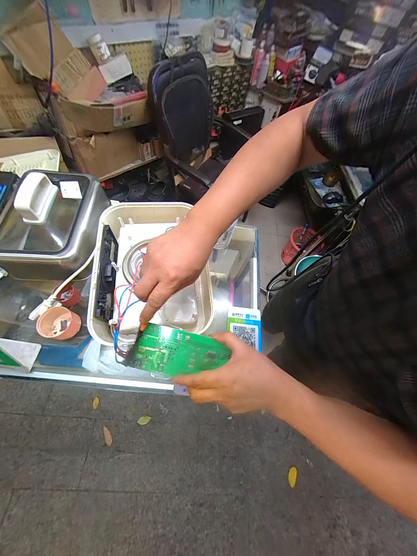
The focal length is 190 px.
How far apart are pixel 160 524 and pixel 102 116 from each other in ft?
6.746

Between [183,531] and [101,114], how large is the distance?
6.902ft

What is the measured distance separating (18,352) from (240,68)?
2046 mm

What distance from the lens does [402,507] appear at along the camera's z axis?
23.2cm

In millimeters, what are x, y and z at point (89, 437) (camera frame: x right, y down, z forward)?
(-699, 935, 1131)

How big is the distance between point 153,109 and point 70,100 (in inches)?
15.96

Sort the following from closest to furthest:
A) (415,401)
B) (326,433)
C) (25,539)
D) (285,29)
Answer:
(415,401) < (326,433) < (25,539) < (285,29)

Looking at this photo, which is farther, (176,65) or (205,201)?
(176,65)

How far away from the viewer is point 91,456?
3.577ft

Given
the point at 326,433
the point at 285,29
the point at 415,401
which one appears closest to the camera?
the point at 415,401

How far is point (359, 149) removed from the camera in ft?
0.842

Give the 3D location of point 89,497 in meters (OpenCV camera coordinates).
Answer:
(-0.632, 1.166, 1.026)

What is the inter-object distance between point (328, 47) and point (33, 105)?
6.247 ft

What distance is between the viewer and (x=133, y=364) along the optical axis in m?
0.314

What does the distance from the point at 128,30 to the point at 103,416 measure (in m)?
2.216

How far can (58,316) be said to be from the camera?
1.516ft

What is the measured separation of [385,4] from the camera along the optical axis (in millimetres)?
1156

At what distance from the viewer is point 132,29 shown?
1.062 m

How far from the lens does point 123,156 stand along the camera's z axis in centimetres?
118.3

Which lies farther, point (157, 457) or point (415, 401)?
point (157, 457)

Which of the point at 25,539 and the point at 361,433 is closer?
the point at 361,433

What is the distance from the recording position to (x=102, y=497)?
1032 mm

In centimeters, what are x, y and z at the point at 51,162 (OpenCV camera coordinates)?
(-66.9, -49.0, 82.1)
